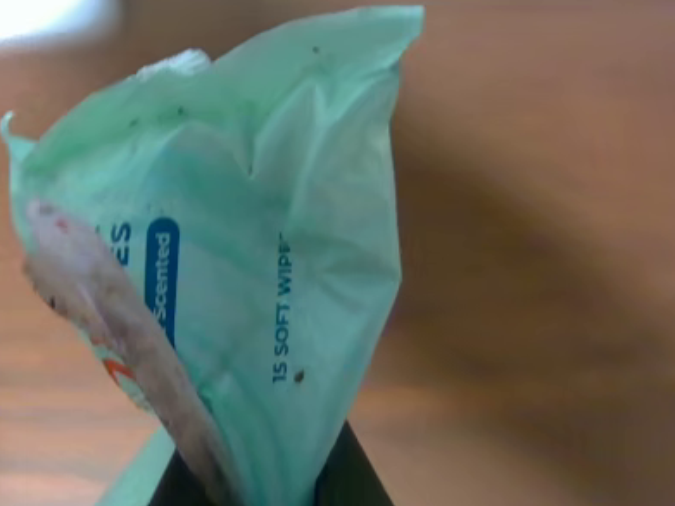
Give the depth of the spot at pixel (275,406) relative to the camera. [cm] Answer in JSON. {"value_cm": 7.4}
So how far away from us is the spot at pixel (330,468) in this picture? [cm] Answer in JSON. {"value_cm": 7.0}
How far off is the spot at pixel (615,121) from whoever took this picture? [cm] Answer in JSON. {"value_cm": 29.3}
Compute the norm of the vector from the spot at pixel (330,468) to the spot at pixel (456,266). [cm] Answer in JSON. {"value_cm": 19.1}
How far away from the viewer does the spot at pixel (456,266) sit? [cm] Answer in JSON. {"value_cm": 25.3}
